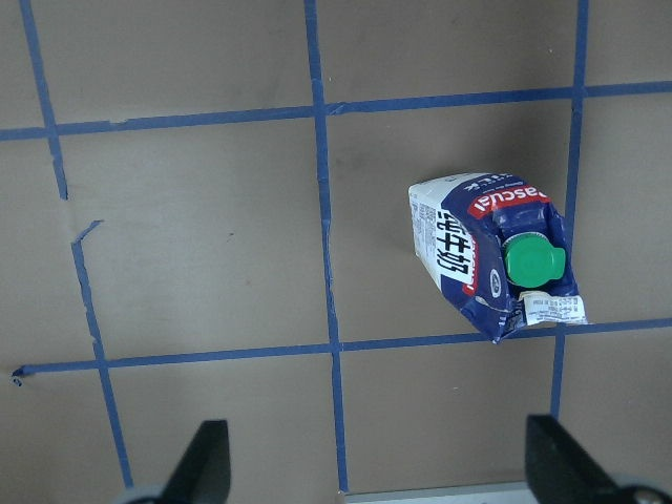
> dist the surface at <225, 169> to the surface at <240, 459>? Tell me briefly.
Looks like 31.9 cm.
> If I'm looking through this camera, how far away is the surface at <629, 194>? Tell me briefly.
The camera is 46.6 cm from the surface at <629, 194>.
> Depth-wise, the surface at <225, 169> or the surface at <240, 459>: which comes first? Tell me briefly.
The surface at <225, 169>, it seems.
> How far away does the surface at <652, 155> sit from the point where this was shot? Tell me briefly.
I'd say 45.6 cm.
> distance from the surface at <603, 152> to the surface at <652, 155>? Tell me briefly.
I'd say 4.8 cm.
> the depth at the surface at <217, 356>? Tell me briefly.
About 50.4 cm from the camera.
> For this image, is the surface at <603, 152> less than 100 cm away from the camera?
Yes.
